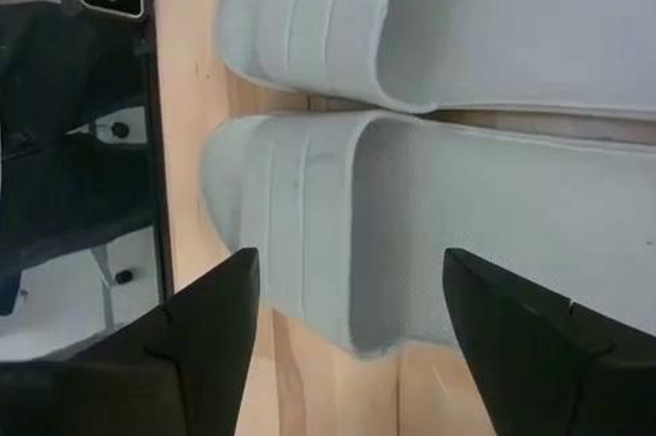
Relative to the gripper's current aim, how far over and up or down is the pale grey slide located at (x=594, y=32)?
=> 8.2 cm right, then 5.4 cm up
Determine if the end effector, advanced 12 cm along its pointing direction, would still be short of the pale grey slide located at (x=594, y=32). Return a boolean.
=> False
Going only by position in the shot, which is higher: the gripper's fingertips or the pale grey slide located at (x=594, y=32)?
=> The pale grey slide located at (x=594, y=32)
